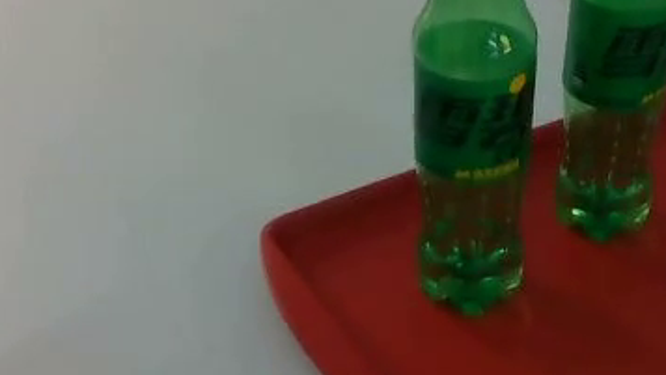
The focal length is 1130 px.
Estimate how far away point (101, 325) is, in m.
0.645
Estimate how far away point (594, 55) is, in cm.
61.9
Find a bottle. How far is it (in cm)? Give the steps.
Pixel: (476, 28)
Edge pixels: (416, 91), (532, 91)
Span in pixels = 532 - 416 = 116 px
True span ~ 5.7 cm
Depth = focal length * true span / span in pixels = 1130 * 5.7 / 116 = 55.5 cm
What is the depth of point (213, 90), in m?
0.837
